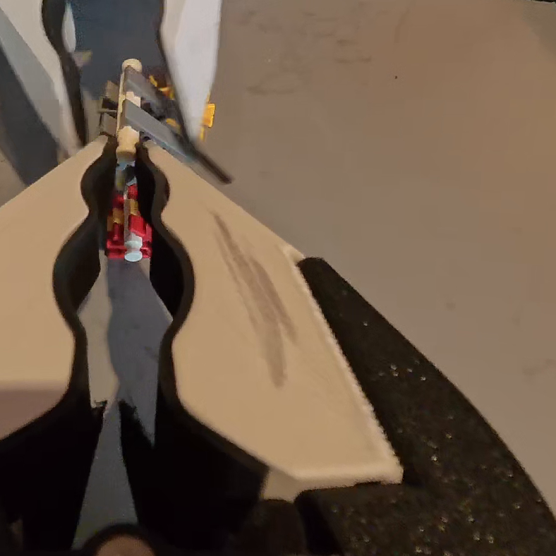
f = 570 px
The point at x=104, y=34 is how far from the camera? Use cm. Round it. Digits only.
25
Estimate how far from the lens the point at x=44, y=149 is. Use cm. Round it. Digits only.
21
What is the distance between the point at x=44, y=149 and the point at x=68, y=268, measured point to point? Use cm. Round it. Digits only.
15
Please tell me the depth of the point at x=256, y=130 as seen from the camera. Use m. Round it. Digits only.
0.24
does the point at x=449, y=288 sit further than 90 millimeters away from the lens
Yes
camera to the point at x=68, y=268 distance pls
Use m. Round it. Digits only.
0.09
